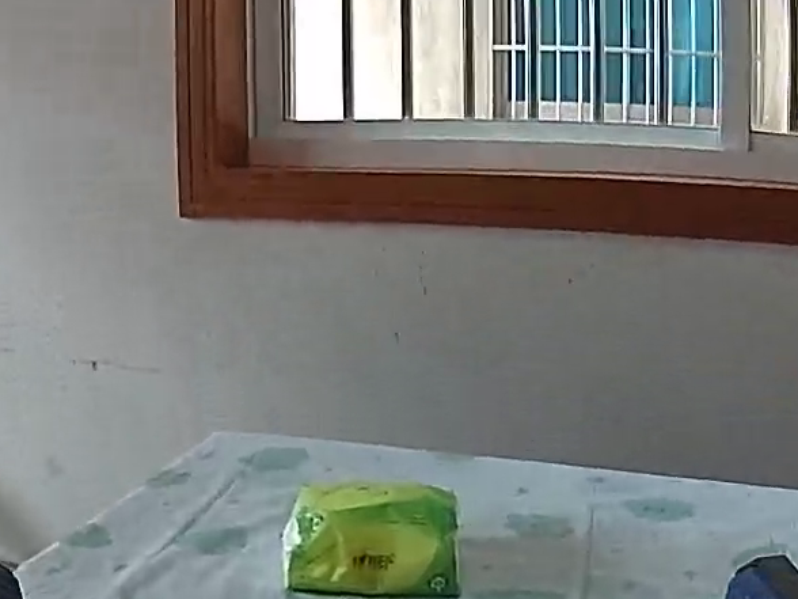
In the real world, the longest dimension of the green tissue pack located at (382, 541) is about 5.2 inches.
Side to side, the width of the green tissue pack located at (382, 541) is about 3.5 inches.
